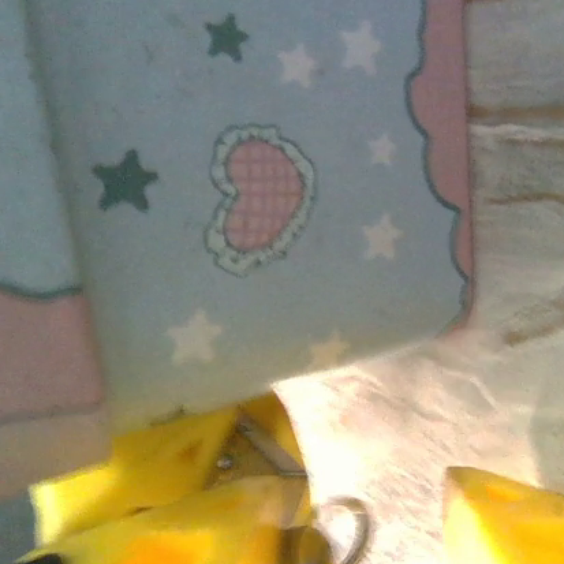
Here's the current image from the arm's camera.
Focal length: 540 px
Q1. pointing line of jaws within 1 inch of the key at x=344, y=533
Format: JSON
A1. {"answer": false}

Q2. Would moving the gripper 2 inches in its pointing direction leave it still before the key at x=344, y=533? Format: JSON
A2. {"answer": false}

